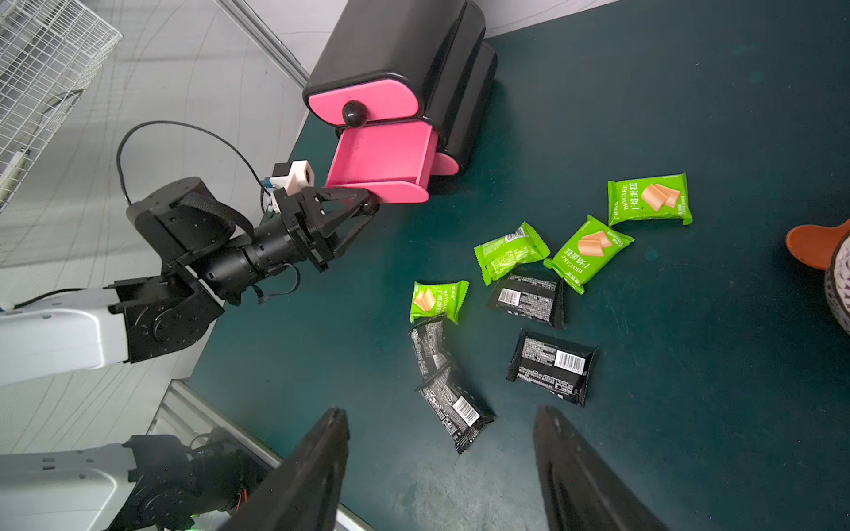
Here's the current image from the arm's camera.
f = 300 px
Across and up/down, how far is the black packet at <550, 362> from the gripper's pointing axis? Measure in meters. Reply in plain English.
The alignment correction needed for the black packet at <550, 362> in the tool frame is 0.121 meters to the right and 0.141 meters down.
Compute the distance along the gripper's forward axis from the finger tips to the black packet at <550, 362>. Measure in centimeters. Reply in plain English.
The axial distance from the jaws to the black packet at <550, 362> is 17.3 centimeters.
